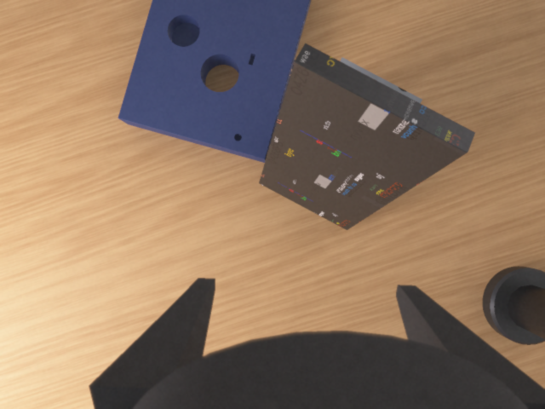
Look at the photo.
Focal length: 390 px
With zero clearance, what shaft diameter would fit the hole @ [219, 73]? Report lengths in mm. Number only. 44
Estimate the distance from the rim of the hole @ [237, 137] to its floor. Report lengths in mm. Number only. 9
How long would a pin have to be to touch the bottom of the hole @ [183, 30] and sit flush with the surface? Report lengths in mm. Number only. 19
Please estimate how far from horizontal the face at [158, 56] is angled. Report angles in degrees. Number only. 0
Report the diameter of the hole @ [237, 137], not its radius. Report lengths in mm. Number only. 9
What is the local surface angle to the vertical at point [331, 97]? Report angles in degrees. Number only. 16
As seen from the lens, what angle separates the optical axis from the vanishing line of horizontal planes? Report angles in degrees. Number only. 89
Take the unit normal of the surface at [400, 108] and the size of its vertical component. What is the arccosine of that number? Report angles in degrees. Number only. 16
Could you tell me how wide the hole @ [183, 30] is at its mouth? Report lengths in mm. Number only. 38
